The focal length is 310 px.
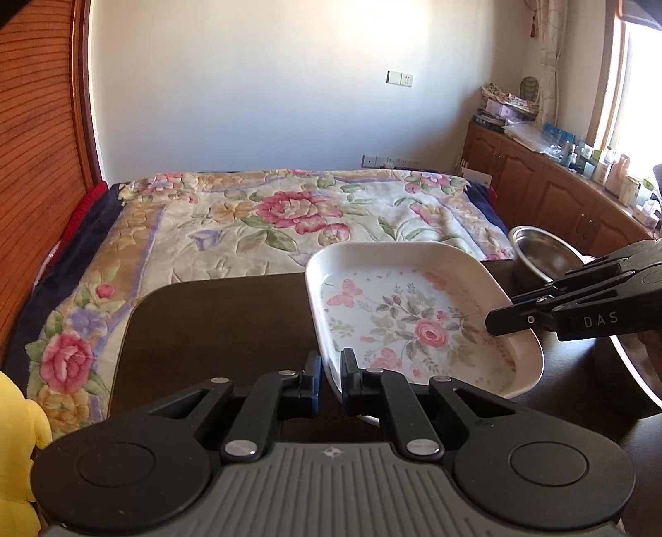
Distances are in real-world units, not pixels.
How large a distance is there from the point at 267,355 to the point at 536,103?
225.3 centimetres

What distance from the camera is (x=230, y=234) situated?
0.79 meters

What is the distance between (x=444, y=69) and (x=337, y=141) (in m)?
0.89

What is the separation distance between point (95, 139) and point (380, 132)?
6.085 ft

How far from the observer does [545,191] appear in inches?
51.05

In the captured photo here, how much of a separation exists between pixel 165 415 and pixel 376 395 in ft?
0.22

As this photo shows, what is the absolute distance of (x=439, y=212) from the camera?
1.03 metres

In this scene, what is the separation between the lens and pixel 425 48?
4.681ft

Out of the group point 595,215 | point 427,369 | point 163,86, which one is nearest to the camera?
point 427,369

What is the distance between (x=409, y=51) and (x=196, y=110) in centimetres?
133.5

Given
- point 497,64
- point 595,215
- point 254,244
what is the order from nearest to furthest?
point 254,244
point 595,215
point 497,64

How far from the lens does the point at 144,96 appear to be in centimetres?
128.2

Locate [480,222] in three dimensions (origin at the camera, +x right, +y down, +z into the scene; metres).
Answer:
(0.534, -0.241, 1.025)

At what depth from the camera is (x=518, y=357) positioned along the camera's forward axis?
179mm

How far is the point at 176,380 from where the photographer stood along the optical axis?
191 mm

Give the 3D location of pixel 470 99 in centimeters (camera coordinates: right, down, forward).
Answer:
(93.3, -130.0, 168.6)

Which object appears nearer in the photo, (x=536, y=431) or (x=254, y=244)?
(x=536, y=431)

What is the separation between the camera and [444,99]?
1.68 meters

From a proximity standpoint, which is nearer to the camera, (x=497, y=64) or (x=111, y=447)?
(x=111, y=447)

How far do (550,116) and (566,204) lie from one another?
74.4 cm

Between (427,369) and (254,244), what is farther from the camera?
(254,244)

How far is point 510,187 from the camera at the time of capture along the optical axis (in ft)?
5.12

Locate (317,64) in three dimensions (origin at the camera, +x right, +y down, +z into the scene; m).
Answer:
(-0.103, -1.287, 1.431)
